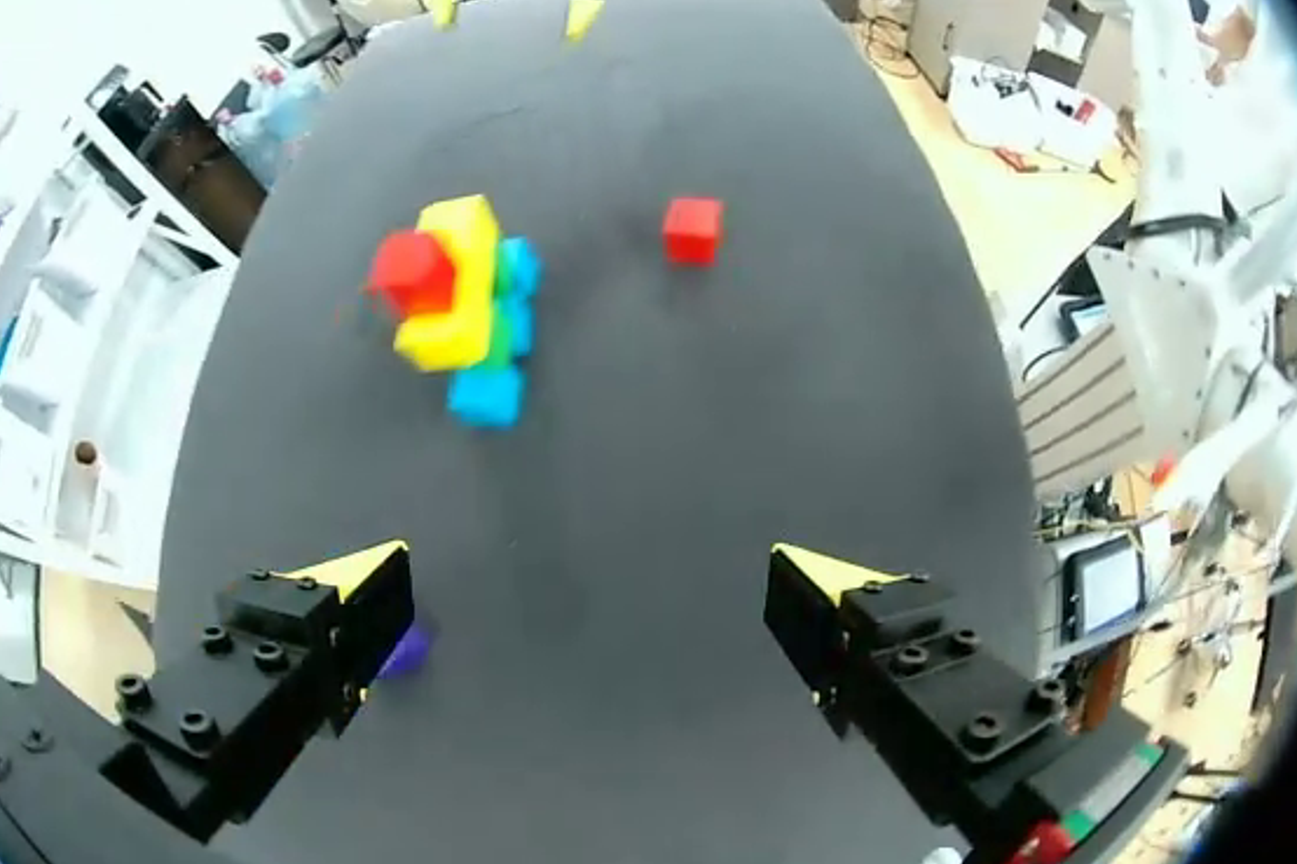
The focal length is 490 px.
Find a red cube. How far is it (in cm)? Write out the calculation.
Location: (691, 225)
Edges: (663, 230), (722, 230)
Size in the image = 722 − 663 = 59 px
Actual size ≈ 3.7 cm
Distance = focal length × actual size / size in the image = 490 × 3.7 / 59 = 30.7 cm
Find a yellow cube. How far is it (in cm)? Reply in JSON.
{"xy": [453, 338], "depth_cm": 22.6}
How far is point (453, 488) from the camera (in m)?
0.286
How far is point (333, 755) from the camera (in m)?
0.218
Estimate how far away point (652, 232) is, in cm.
33.8
